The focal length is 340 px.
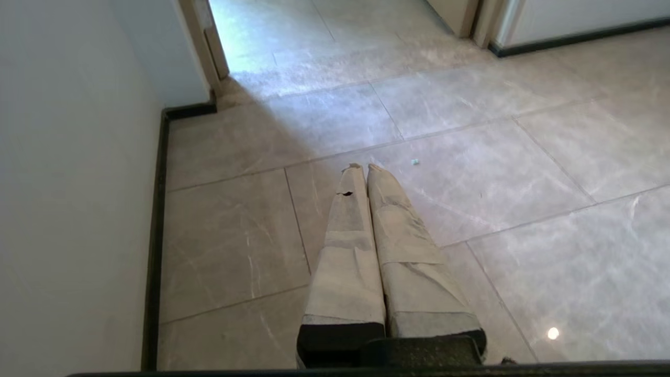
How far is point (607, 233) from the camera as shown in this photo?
0.89 meters

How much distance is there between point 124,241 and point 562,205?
44.06 inches

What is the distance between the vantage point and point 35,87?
56.2 cm

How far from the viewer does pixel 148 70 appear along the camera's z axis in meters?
1.12

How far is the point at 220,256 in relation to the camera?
0.89 meters

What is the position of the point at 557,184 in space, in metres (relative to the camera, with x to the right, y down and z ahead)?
(0.659, -0.029, 1.006)

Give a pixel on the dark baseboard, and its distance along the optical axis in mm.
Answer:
[155,236], 902 mm

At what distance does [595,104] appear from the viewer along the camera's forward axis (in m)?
1.25

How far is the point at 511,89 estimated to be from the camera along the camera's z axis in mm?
1327

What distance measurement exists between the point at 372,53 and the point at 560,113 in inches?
31.30

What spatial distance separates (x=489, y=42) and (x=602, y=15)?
496 mm

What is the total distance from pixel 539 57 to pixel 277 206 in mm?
1317

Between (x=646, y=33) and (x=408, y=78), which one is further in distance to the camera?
(x=646, y=33)

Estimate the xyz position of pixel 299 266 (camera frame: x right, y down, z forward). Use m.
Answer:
(-0.089, 0.181, 0.865)

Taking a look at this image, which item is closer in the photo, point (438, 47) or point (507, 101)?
point (507, 101)

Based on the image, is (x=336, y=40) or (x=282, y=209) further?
(x=336, y=40)

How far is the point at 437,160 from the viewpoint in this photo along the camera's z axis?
3.559ft

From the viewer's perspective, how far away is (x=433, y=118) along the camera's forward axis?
48.15 inches
